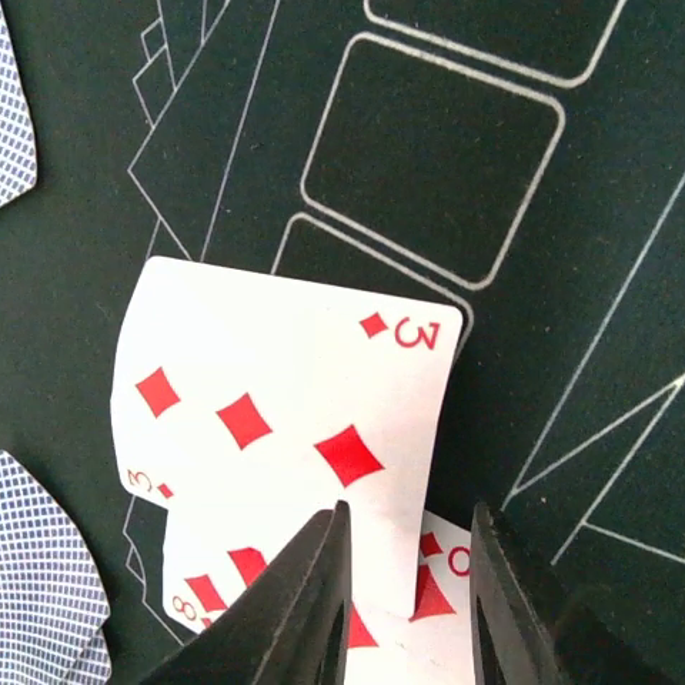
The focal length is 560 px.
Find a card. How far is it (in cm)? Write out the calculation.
Pixel: (287, 393)
Edges: (256, 534), (298, 282)
Size in the image = √((298 - 256)² + (534 - 282)²) = 255 px
Real size ≈ 5.6 cm
Depth = focal length × real size / size in the image = 560 × 5.6 / 255 = 12.3 cm
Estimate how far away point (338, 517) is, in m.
0.091
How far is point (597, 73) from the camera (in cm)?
8.5
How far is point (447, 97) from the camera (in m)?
0.097
